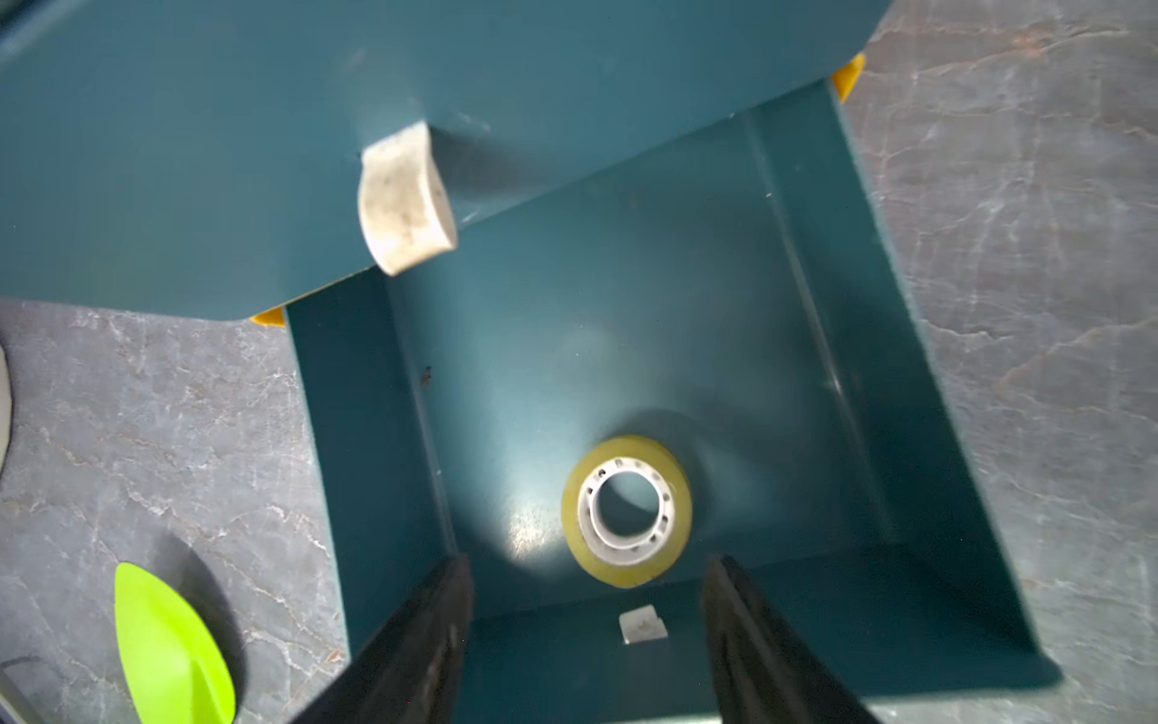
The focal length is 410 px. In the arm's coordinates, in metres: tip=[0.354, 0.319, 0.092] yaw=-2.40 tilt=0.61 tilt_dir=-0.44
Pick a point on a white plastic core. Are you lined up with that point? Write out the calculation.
White plastic core: pixel (627, 544)
Spot straight below the gripper: (630, 502)
Offset right in the image ≈ 0.000 m
Offset up in the image ≈ -0.013 m
Image right, in the arm's axes = (cos(yaw), sin(yaw)) = (cos(-2.40), sin(-2.40)) = (-0.737, -0.675)
Image up, in the arm's axes = (-sin(yaw), cos(yaw)) = (0.675, -0.737)
Move = offset right · image right + offset up · image up = 0.000 · (-0.737, -0.675) + (-0.013) · (0.675, -0.737) = (-0.009, 0.010) m
Target = tip + move = (0.354, 0.319) + (-0.009, 0.010) = (0.345, 0.329) m
Distance to move = √((-0.009)² + 0.010²) = 0.013 m
Lined up (within 0.02 m)? 0.013 < 0.02, so yes
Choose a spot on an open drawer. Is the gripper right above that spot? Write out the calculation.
Open drawer: pixel (815, 375)
Spot straight below the gripper: (630, 502)
Offset right in the image ≈ 0.071 m
Offset up in the image ≈ 0.048 m
Image right, in the arm's axes = (cos(yaw), sin(yaw)) = (cos(-2.40), sin(-2.40)) = (-0.737, -0.675)
Image up, in the arm's axes = (-sin(yaw), cos(yaw)) = (0.675, -0.737)
Move = offset right · image right + offset up · image up = 0.071 · (-0.737, -0.675) + 0.048 · (0.675, -0.737) = (-0.020, -0.083) m
Target = tip + move = (0.354, 0.319) + (-0.020, -0.083) = (0.334, 0.236) m
Distance to move = √((-0.020)² + (-0.083)²) = 0.085 m
Lined up (within 0.02 m)? 0.085 ≥ 0.02, so no
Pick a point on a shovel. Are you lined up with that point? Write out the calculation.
Shovel: pixel (169, 646)
Spot straight below the gripper: (630, 502)
Offset right in the image ≈ -0.256 m
Offset up in the image ≈ -0.088 m
Image right, in the arm's axes = (cos(yaw), sin(yaw)) = (cos(-2.40), sin(-2.40)) = (-0.737, -0.675)
Image up, in the arm's axes = (-sin(yaw), cos(yaw)) = (0.675, -0.737)
Move = offset right · image right + offset up · image up = -0.256 · (-0.737, -0.675) + (-0.088) · (0.675, -0.737) = (0.129, 0.238) m
Target = tip + move = (0.354, 0.319) + (0.129, 0.238) = (0.483, 0.557) m
Distance to move = √(0.129² + 0.238²) = 0.271 m
Lined up (within 0.02 m)? 0.271 ≥ 0.02, so no
